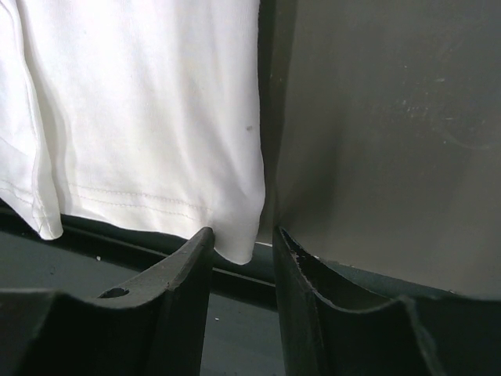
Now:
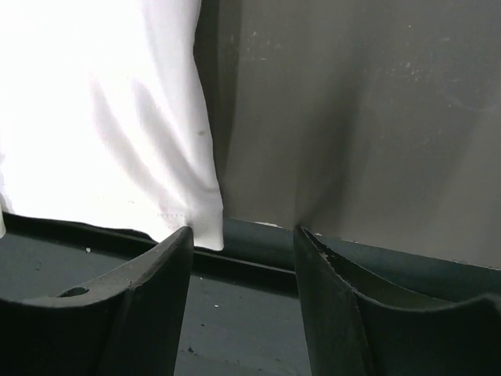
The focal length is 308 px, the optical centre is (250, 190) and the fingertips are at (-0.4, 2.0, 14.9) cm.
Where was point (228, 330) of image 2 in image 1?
[228, 343]
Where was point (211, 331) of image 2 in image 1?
[212, 344]
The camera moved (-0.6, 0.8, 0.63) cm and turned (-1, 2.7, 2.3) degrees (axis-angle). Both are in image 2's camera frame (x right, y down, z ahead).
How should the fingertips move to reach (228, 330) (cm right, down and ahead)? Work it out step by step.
Match in image 1: (228, 343)
Lens distortion: small
With the camera's turn undone = (228, 343) rotated by (1, -2.7, -2.3) degrees = (220, 338)
Parallax in x = 220 - 228 = -8 px, too small to triangulate
Depth ≈ 18.9 cm
Right of the camera = (x - centre x) * depth / focal length = (228 - 250) * 18.9 / 308 = -1.3 cm
Down from the camera = (y - centre y) * depth / focal length = (330 - 190) * 18.9 / 308 = 8.6 cm
From the fingertips = (right, down, depth) - fingertips = (-1.3, 8.6, 18.9) - (-0.4, 2.0, 14.9) = (-0.9, 6.6, 4.0) cm
Between the fingers? no
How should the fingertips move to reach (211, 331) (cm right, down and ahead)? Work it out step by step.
Match in image 1: (212, 344)
Lens distortion: small
With the camera's turn undone = (212, 344) rotated by (1, -2.7, -2.3) degrees = (204, 340)
Parallax in y = 340 - 331 = 9 px, too small to triangulate
Depth ≈ 19.3 cm
Right of the camera = (x - centre x) * depth / focal length = (211 - 250) * 19.3 / 308 = -2.4 cm
Down from the camera = (y - centre y) * depth / focal length = (331 - 190) * 19.3 / 308 = 8.8 cm
From the fingertips = (right, down, depth) - fingertips = (-2.4, 8.8, 19.3) - (-0.4, 2.0, 14.9) = (-2.0, 6.8, 4.4) cm
Between the fingers? no
